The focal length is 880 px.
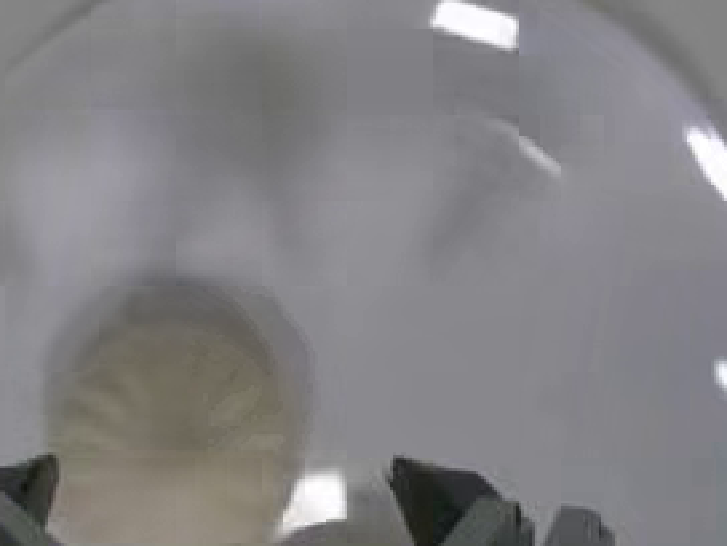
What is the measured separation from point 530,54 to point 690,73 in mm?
72

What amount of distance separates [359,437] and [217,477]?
51 mm

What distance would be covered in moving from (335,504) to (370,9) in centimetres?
16.5

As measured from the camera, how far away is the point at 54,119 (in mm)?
262

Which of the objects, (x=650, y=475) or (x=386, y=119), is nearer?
(x=386, y=119)

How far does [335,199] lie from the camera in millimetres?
300

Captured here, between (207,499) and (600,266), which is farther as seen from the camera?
(600,266)

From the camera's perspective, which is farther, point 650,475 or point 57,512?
point 650,475

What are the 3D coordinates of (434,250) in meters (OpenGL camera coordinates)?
(0.022, 0.008, -0.312)

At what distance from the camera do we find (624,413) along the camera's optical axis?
332mm

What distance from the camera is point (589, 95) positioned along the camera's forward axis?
0.313m

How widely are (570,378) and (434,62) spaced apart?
0.120 meters

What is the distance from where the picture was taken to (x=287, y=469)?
0.980 feet

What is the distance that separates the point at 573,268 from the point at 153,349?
0.488ft

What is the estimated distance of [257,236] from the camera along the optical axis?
0.293 m

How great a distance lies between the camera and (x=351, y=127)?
0.298m

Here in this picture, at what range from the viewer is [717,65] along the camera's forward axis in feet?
1.131

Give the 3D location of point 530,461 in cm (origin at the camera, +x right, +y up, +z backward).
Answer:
(5.6, -6.6, -32.4)

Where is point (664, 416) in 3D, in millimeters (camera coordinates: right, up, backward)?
(103, -50, -335)

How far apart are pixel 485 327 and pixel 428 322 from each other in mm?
20

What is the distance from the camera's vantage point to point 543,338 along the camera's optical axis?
12.76 inches
